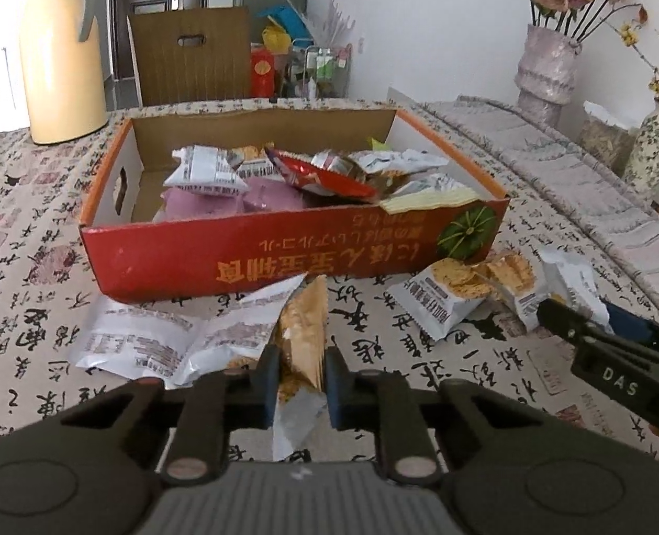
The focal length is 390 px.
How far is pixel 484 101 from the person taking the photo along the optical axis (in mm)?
789

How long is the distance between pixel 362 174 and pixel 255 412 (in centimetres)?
25.9

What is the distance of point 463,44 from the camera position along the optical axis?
3.503ft

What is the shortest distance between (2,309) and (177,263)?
16.4 centimetres

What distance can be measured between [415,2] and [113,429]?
164.9cm

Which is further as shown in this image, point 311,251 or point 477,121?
point 477,121

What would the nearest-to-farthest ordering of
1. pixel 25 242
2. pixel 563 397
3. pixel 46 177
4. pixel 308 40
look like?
1. pixel 563 397
2. pixel 25 242
3. pixel 46 177
4. pixel 308 40

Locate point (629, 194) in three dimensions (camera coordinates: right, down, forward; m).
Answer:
(0.506, -0.117, 0.504)

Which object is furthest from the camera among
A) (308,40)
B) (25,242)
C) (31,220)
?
(308,40)

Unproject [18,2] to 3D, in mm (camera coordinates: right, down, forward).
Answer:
(-1984, -1727, 1470)

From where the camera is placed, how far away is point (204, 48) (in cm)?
104.4

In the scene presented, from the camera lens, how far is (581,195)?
1.634 ft

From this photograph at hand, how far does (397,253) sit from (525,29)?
3.046 feet

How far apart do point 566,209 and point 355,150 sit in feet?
0.960

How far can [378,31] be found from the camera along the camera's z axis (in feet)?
5.245

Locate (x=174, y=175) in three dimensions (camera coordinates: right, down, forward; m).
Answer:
(-0.110, -0.066, 0.259)

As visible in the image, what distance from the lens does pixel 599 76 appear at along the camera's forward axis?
0.621 m

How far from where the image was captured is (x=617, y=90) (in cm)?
58.7

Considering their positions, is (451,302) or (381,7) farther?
(381,7)

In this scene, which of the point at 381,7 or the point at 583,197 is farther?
the point at 381,7

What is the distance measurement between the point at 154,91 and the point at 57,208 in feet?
2.832

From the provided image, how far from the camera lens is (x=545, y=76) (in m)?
0.625

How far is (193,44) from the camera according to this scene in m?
1.019
